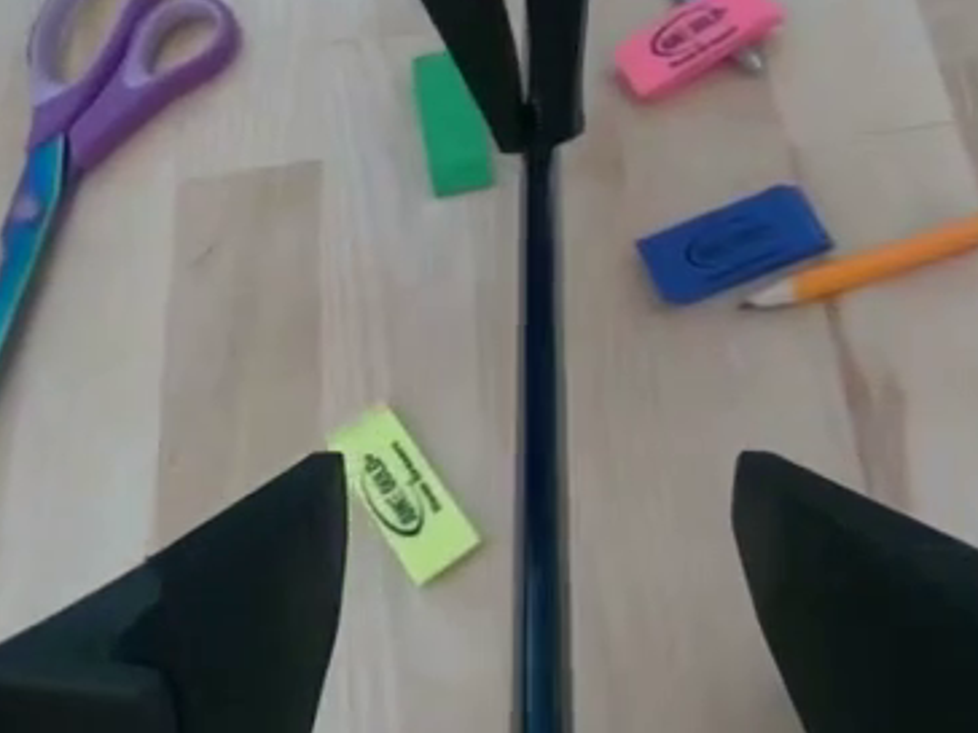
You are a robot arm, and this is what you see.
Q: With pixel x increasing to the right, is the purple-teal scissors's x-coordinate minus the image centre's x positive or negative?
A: negative
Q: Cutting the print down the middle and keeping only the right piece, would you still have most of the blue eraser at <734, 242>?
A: yes
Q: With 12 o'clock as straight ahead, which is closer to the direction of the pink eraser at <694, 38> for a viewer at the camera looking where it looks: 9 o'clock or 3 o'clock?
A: 3 o'clock
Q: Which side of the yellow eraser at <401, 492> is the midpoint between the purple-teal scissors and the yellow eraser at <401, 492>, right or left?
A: left
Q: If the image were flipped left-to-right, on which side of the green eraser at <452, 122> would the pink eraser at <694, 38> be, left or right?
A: left
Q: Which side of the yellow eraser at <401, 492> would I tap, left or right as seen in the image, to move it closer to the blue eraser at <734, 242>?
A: left
